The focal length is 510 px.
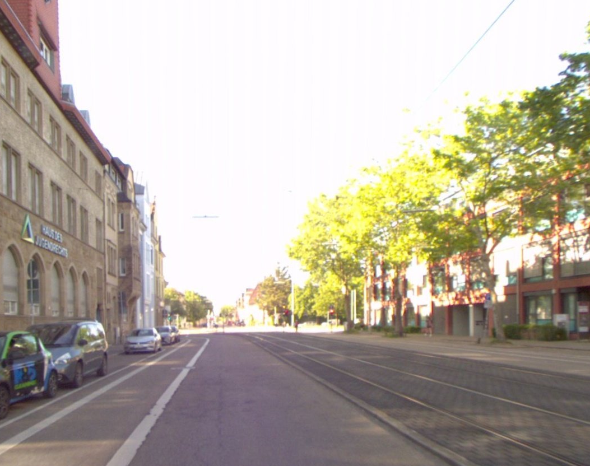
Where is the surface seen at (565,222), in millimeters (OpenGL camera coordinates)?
(15665, 271, -34034)

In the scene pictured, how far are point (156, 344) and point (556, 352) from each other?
64.5 ft

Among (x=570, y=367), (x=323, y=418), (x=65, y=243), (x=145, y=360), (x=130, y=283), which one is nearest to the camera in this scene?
(x=323, y=418)

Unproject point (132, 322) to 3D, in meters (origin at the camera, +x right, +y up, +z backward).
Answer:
(-14.53, -7.69, -42.52)

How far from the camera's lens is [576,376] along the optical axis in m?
14.4

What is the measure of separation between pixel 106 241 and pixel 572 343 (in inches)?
1158

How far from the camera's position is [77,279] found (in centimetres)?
2770

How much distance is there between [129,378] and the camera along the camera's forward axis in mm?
14423

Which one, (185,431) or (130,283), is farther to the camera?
(130,283)

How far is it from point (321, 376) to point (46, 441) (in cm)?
842

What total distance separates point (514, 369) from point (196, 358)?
1285 cm

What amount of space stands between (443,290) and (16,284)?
129ft

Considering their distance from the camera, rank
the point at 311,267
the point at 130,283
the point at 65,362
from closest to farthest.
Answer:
the point at 65,362 < the point at 130,283 < the point at 311,267

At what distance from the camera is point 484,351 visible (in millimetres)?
26097

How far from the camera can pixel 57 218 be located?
24.8 meters

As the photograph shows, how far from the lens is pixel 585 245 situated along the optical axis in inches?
1260

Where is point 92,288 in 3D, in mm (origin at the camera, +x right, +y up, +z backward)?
(-12940, -3410, -30447)

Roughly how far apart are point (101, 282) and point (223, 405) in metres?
26.6

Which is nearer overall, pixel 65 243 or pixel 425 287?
pixel 65 243

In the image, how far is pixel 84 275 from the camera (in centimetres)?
2979

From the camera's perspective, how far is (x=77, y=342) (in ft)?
40.7

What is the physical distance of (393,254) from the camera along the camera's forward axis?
4151 cm

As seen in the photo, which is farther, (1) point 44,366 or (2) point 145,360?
(2) point 145,360
